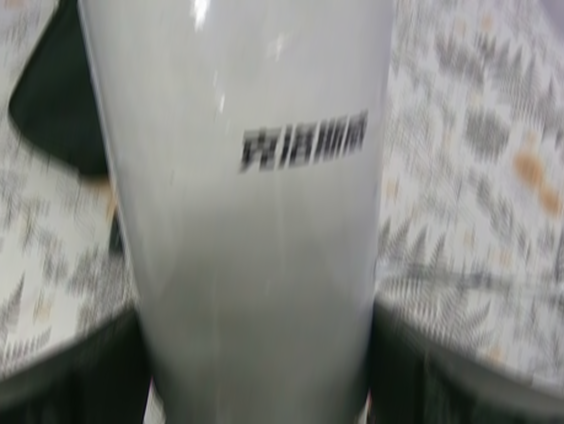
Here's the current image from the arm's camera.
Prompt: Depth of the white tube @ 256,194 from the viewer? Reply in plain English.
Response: In camera coordinates, the white tube @ 256,194 has a depth of 83 mm.

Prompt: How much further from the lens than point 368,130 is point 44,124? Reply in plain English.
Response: From the viewpoint, point 44,124 is farther than point 368,130 by approximately 257 mm.

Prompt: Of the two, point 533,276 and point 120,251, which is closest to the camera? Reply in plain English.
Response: Between point 120,251 and point 533,276, the nearer to the camera turns out to be point 120,251.

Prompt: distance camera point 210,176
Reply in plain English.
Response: The distance from the camera to point 210,176 is 81 mm.

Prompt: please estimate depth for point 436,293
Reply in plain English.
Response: Along the camera's viewing axis, point 436,293 is 424 mm out.

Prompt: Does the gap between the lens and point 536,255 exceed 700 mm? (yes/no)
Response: No.

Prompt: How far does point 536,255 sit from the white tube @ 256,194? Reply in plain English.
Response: distance from the white tube @ 256,194 to point 536,255 is roughly 474 mm

